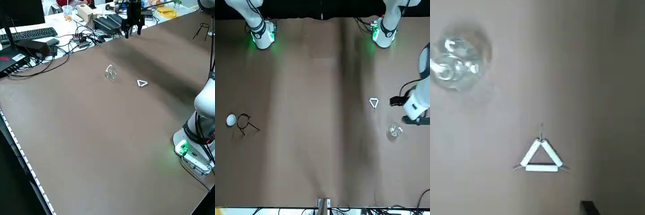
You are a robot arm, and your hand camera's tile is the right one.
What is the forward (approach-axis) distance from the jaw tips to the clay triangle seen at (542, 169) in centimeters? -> 30.3
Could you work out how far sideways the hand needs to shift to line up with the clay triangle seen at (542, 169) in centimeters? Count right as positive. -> +4.6
